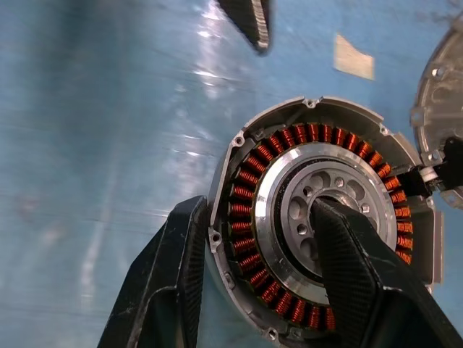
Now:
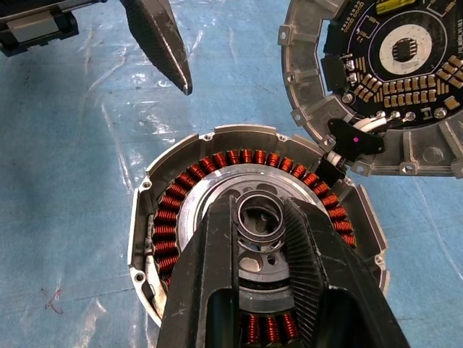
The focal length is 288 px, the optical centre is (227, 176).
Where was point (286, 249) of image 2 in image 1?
on the gripper
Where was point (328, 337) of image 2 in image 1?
on the gripper
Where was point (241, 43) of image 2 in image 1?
out of view
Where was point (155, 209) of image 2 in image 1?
moved
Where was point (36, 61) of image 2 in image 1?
out of view
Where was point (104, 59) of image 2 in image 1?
out of view
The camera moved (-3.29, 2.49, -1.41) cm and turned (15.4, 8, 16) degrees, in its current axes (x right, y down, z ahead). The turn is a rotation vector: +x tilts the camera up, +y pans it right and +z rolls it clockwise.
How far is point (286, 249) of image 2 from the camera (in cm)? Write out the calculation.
Same point in image 1: it moves with the camera, so can't triangulate
Depth by eye ≈ 9.2 cm
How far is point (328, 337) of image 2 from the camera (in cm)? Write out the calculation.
Same point in image 1: it moves with the camera, so can't triangulate
Depth by eye ≈ 6.3 cm
